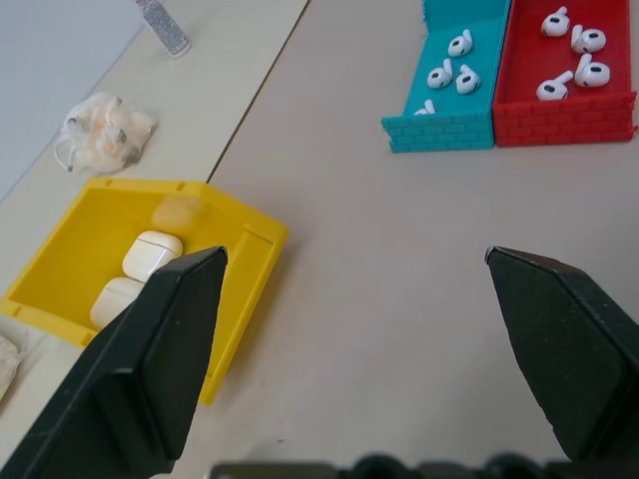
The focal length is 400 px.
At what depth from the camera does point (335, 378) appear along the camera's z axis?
216mm

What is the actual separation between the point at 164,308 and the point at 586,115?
0.247 m

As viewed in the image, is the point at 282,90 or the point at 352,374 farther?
the point at 282,90

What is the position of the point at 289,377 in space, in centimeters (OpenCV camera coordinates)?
(-1.7, 7.8, 22.7)

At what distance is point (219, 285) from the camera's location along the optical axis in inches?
3.86

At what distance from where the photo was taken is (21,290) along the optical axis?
0.267 m

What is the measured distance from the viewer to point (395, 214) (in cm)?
25.9

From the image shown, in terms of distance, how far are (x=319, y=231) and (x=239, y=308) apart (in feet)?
0.272

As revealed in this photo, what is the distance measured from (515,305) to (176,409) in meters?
0.073

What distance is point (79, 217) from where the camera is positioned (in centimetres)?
29.8

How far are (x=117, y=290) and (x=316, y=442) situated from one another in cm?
19.4

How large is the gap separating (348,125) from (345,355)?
0.627 ft

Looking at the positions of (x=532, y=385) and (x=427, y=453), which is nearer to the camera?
(x=532, y=385)

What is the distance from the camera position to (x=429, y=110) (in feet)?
0.946

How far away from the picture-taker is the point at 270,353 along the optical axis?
241 mm

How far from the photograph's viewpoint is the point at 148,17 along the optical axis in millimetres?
509

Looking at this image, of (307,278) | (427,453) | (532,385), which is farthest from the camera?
(307,278)

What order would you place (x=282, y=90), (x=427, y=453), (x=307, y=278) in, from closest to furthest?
(x=427, y=453), (x=307, y=278), (x=282, y=90)

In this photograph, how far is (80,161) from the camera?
1.379 ft

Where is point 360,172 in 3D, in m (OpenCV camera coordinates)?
(0.032, -0.052, 0.291)

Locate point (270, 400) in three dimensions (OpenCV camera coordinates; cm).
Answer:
(-2.7, 9.1, 22.4)

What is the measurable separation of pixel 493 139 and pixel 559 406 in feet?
0.712

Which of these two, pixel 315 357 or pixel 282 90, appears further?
pixel 282 90
